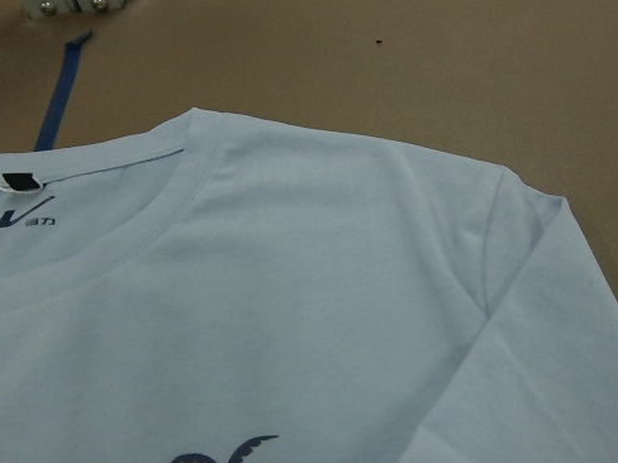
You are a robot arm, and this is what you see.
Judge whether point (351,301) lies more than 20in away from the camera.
no
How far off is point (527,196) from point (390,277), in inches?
approx. 3.1in
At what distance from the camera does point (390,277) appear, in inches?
approx. 9.9in
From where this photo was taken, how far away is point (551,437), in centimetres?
approx. 20.6cm
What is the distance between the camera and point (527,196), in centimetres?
approx. 27.1cm
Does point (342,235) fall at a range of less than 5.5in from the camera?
no
